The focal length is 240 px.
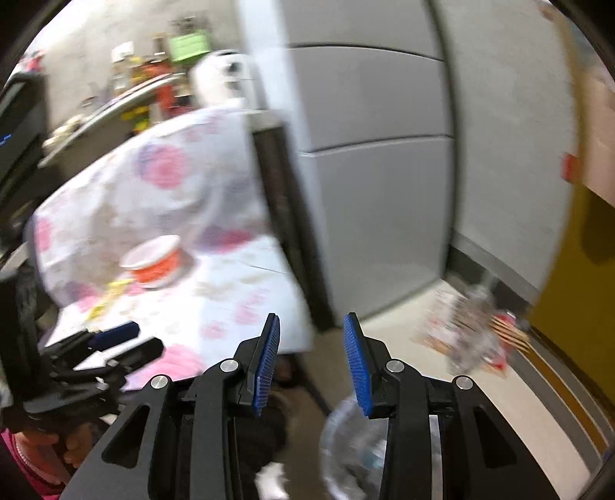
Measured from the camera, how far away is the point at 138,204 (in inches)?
17.53

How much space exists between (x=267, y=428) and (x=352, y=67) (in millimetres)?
792

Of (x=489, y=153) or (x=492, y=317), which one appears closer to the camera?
(x=489, y=153)

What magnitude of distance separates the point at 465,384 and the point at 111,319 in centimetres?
54.8

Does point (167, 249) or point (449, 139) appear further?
point (449, 139)

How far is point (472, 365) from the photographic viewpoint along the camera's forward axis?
0.543 metres

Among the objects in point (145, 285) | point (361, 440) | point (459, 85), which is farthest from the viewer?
point (459, 85)

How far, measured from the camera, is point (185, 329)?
0.307 meters

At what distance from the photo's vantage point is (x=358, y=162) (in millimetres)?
536

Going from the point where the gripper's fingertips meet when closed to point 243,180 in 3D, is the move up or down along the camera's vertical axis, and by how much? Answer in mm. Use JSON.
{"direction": "up", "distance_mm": 217}

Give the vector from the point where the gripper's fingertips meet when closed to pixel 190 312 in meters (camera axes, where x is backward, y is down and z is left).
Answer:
(-0.210, 0.045, 0.192)

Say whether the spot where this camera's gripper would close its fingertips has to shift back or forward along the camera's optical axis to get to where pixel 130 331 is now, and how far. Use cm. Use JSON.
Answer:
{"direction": "forward", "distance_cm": 4.9}

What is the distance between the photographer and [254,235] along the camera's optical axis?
0.558m

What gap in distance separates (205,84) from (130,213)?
500 millimetres

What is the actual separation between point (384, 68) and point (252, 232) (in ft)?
1.772

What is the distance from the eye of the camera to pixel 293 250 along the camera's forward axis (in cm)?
78.3

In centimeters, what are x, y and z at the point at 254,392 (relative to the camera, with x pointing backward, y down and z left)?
(-6.6, 4.2, 1.8)

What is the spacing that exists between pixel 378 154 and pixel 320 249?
30.6 centimetres

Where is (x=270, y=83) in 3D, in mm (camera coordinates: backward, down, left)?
(-544, -522, 116)

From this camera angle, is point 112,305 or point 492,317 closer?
point 112,305

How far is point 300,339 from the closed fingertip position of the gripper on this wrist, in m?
0.167

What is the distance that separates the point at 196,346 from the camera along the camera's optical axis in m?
0.274

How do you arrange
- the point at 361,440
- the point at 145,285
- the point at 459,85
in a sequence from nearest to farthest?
the point at 361,440 → the point at 145,285 → the point at 459,85

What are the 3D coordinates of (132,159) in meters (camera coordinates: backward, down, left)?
(-0.415, -0.250, 0.432)

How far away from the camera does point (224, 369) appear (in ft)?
0.235

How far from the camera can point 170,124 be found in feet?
1.411

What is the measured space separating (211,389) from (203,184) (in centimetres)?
51.3
